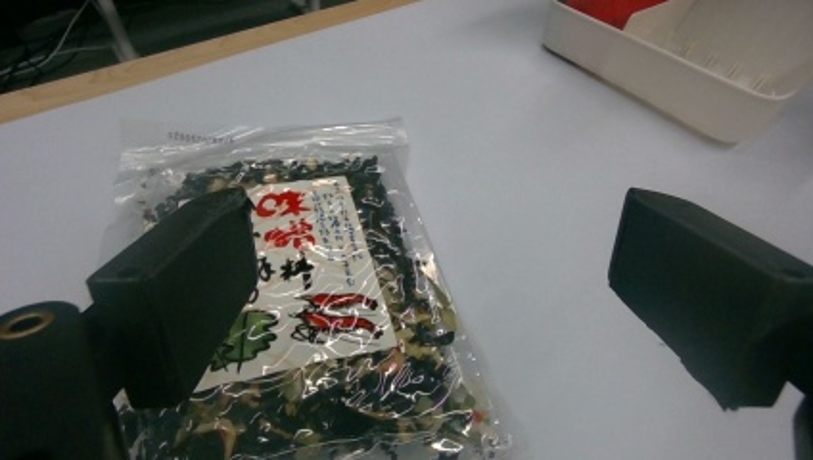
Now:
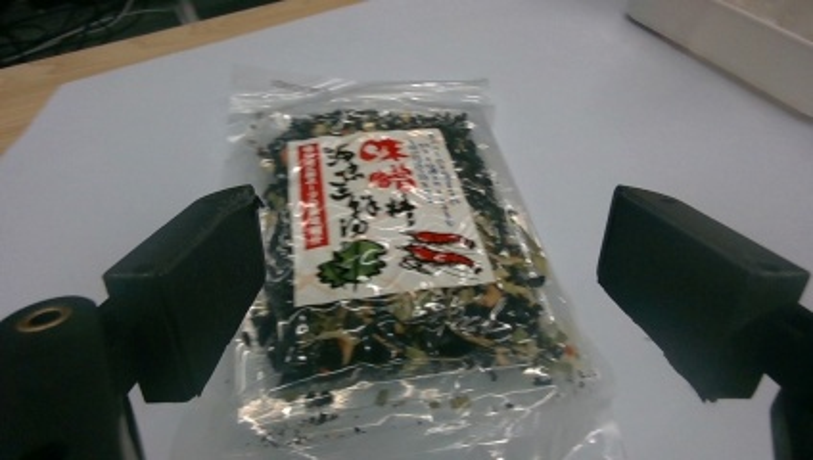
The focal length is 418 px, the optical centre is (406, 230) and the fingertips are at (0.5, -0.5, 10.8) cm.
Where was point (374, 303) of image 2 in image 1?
[260, 385]
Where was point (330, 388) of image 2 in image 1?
out of view
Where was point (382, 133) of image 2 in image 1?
[284, 184]
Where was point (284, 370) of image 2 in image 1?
out of view
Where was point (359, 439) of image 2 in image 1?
out of view
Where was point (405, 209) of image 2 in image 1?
[302, 270]
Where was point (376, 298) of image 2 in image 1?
[262, 378]
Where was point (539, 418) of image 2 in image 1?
out of view
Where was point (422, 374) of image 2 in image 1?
out of view
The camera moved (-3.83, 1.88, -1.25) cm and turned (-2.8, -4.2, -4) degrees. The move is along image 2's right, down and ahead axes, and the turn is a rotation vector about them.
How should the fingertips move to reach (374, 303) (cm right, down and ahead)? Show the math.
In image 1: (260, 385)
Lens distortion: small
Without the rotation = (260, 385) rotated by (2.8, 4.2, 4) degrees = (286, 350)
Disparity in x = 286 - 374 = -88 px
Pixels from centre = 286 - 406 = -120 px
Depth = (focal length × move right - pixels from centre × move ahead) / disparity = (418 × (-3.83) - (-120) × (-1.25)) / (-88) = (-1600.94 - 150) / (-88) = -1750.94 / (-88) = 19.9 cm
Right of the camera = (x - centre x) × depth / focal length = (374 - 406) × 19.9 / 418 = -1.5 cm
Down from the camera = (y - centre y) × depth / focal length = (303 - 230) × 19.9 / 418 = 3.5 cm
Offset = (right, down, depth) - fingertips = (-1.5, 3.5, 19.9) - (0.5, -0.5, 10.8) = (-2.0, 4.0, 9.1) cm
Between the fingers? no
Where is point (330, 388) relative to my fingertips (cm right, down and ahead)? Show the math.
In image 1: out of view, so can't triangulate
Depth ≈ 17.9 cm
Right of the camera = (x - centre x) × depth / focal length = (330 - 406) × 17.9 / 418 = -3.3 cm
Down from the camera = (y - centre y) × depth / focal length = (388 - 230) × 17.9 / 418 = 6.8 cm
Offset = (right, down, depth) - fingertips = (-3.3, 6.8, 17.9) - (0.5, -0.5, 10.8) = (-3.8, 7.3, 7.1) cm
Between the fingers? no
